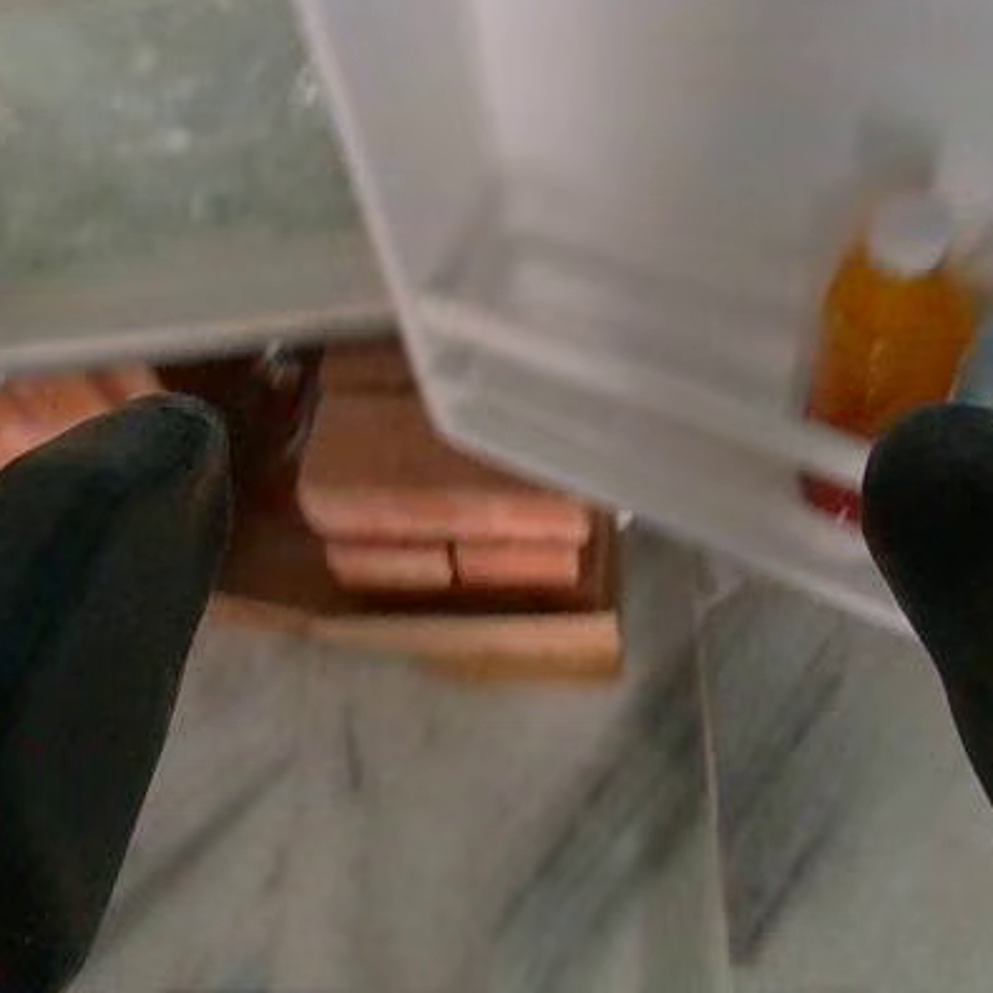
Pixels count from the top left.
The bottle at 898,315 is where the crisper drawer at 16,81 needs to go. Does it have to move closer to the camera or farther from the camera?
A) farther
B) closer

B

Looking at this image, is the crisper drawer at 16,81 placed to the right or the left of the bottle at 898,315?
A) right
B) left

B

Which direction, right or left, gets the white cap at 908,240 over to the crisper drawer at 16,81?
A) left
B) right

A

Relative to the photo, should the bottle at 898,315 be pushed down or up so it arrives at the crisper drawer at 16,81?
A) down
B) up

B

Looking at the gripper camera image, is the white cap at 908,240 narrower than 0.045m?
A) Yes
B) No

A

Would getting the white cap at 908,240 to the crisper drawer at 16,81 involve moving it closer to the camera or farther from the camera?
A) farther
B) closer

A

